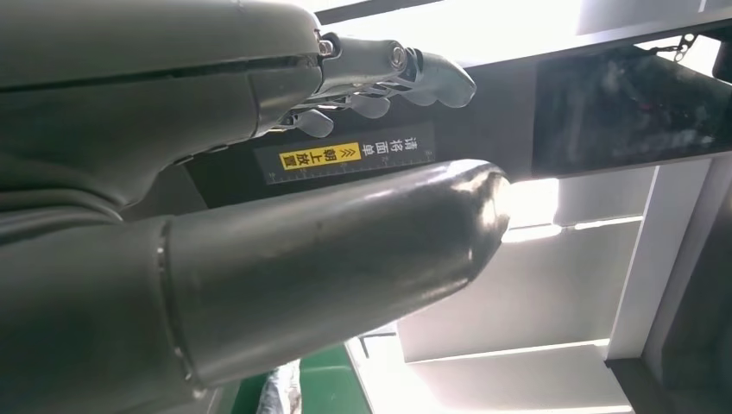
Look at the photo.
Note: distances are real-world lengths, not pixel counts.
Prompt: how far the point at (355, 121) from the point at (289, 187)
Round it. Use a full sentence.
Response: A straight line from the point at (355, 121) to the point at (289, 187) would be 0.11 m long.

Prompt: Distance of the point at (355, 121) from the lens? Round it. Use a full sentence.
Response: The point at (355, 121) appears at a camera distance of 0.37 m.

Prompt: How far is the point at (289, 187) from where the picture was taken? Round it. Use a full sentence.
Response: Measured from the camera, the point at (289, 187) is 0.42 m away.

